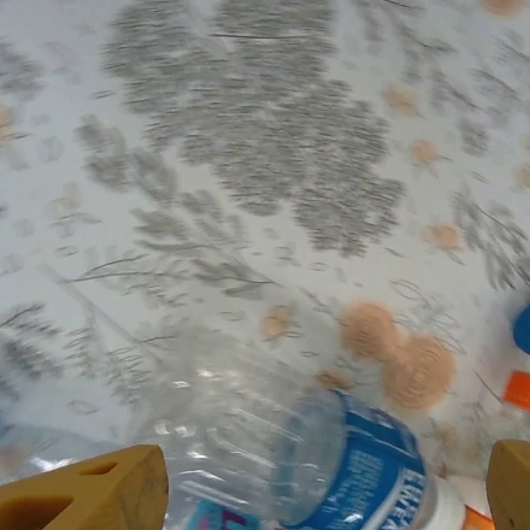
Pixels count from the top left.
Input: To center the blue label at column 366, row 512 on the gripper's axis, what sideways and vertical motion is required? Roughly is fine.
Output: You'd move 17 mm to the right and 92 mm down.
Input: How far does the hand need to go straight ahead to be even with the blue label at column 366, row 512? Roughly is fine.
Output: It's 64 mm.
